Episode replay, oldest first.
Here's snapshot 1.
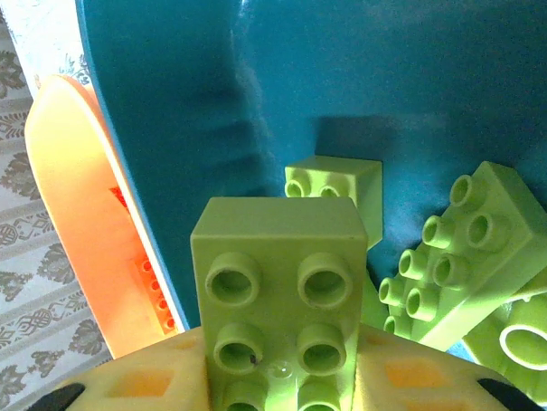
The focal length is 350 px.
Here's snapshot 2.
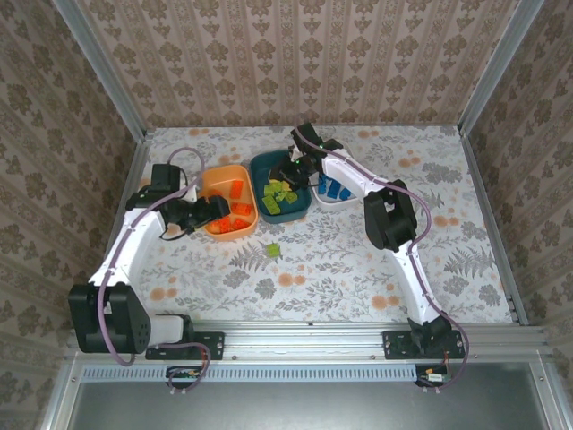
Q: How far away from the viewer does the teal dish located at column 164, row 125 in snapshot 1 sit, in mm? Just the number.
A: 139
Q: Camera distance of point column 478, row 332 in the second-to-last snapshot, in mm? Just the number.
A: 103
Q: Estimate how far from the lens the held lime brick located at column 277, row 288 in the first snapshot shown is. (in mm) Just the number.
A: 67
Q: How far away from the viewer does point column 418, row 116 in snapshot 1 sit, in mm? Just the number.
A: 114
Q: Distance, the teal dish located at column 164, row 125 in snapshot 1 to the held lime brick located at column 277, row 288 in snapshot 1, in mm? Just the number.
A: 96
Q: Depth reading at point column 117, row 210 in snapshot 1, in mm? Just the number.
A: 283
